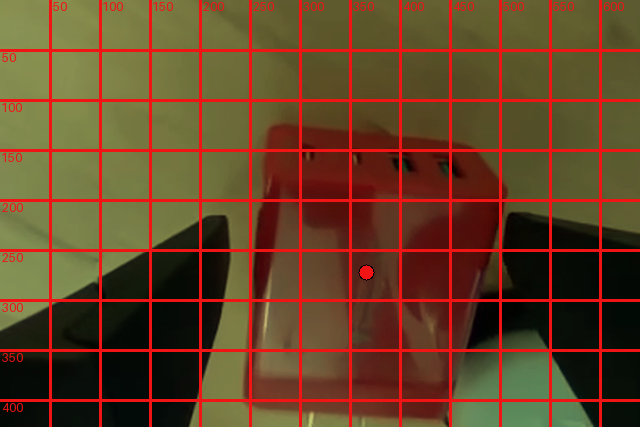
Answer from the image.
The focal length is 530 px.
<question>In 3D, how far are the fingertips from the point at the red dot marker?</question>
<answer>About 1.3 centimetres.</answer>
